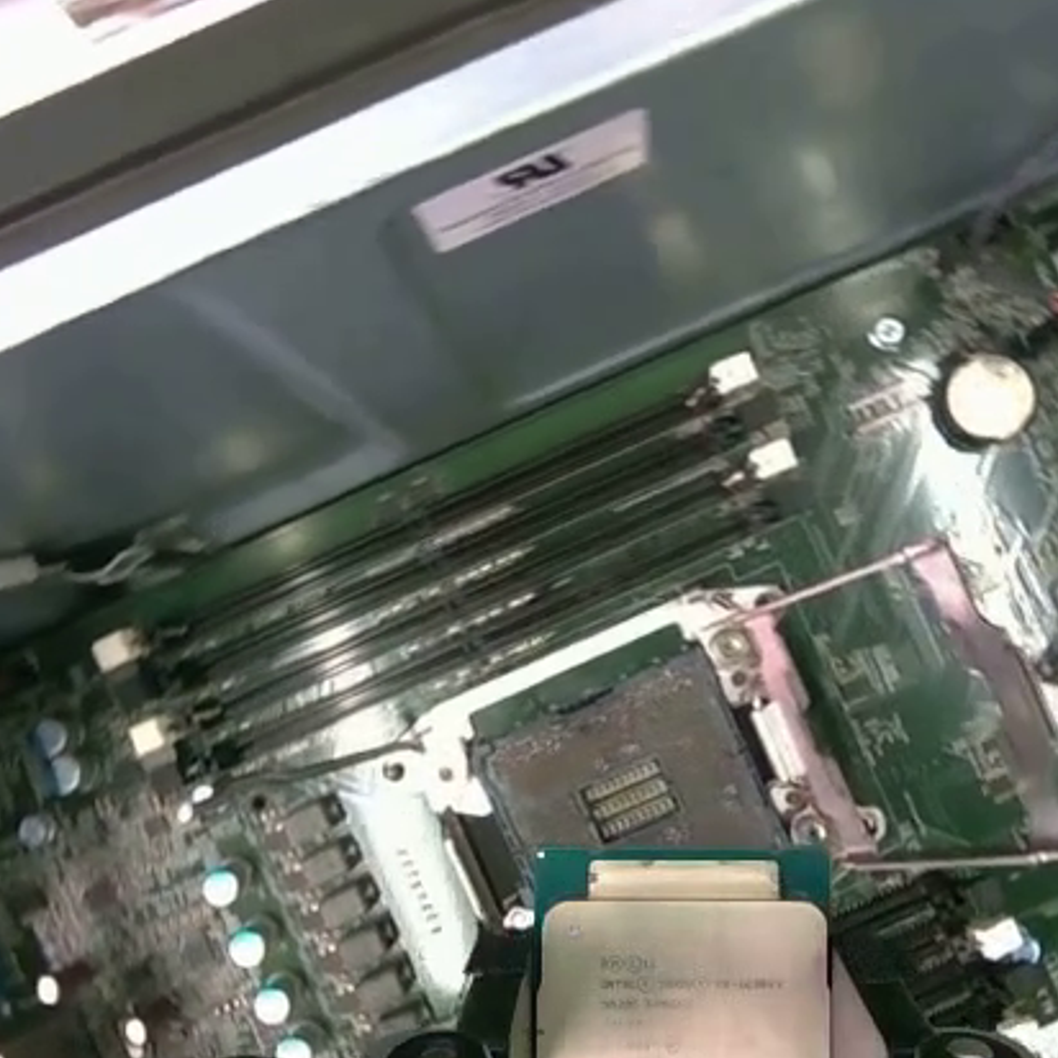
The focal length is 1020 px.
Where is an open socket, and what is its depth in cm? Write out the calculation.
Position in the image: (627, 784)
Opposite edges: (499, 830), (744, 729)
Apparent size = √((744 − 499)² + (830 − 729)²) = 265 px
Real size ≈ 6.0 cm
Depth = focal length × real size / apparent size = 1020 × 6.0 / 265 = 23.1 cm
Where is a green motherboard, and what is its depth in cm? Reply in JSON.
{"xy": [1013, 548], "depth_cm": 23.8}
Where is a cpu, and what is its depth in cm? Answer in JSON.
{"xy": [679, 1015], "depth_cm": 15.0}
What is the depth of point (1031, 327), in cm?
23.8
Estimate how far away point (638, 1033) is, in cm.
15.0
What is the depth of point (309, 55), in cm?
8.8
